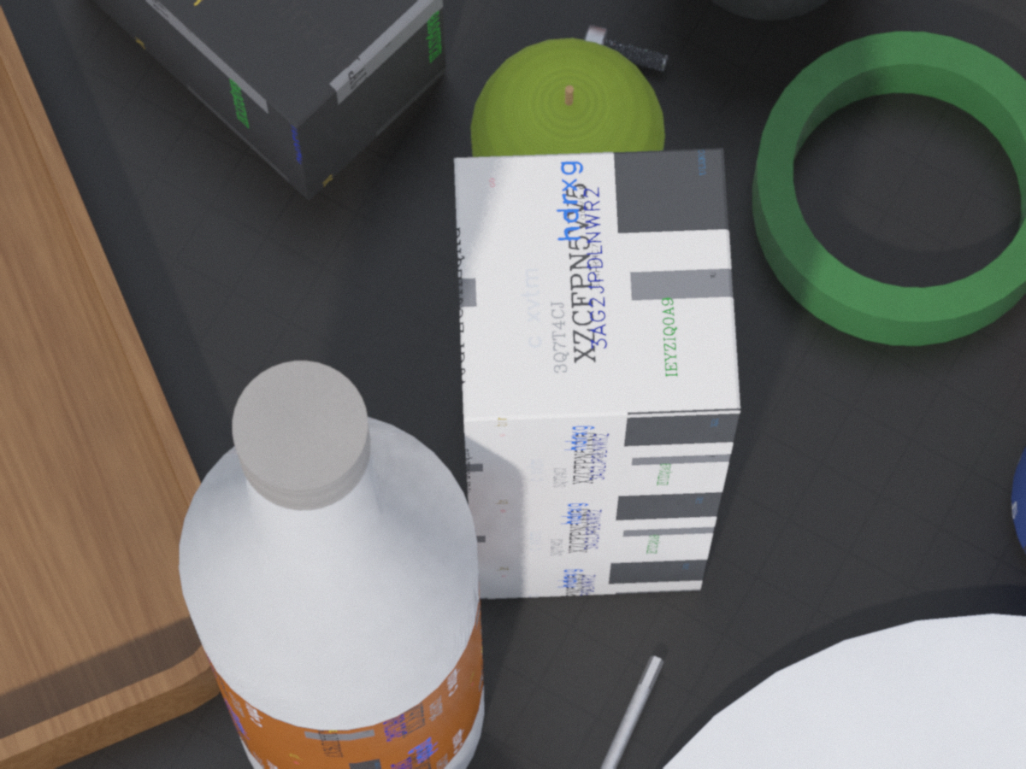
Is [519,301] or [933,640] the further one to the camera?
[933,640]

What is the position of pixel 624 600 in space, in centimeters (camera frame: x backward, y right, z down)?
(-102.6, 3.5, 6.7)

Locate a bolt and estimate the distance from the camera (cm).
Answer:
(627,50), 107.3 cm

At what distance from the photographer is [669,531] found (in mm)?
956

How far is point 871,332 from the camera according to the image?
104.3 centimetres

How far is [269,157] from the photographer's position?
106.1cm

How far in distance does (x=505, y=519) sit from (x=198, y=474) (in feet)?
0.463

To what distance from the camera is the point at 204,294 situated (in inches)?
41.57

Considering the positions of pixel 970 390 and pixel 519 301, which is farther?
pixel 970 390

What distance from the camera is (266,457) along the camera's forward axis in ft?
2.383

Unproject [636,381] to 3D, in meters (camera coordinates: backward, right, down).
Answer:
(-0.844, 0.032, -0.001)

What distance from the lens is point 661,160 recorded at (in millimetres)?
862

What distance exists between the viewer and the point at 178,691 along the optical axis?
0.986 m

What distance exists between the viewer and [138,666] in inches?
40.01

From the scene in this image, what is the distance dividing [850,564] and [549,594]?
95 millimetres

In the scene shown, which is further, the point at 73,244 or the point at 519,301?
the point at 73,244

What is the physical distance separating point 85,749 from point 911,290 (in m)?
0.293

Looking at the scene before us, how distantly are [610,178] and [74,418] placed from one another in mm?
252
